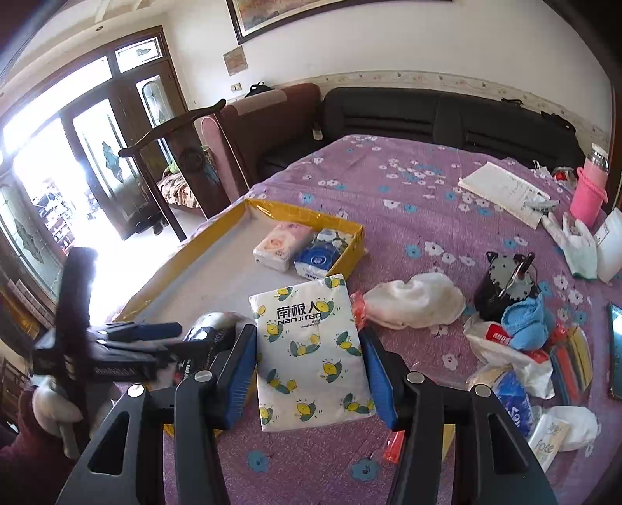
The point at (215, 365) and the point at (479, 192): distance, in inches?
Close to 19.4 in.

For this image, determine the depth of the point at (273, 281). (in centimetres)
30.3 cm, roughly.

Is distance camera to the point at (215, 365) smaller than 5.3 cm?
no

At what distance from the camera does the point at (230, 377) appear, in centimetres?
Close to 7.6 cm.

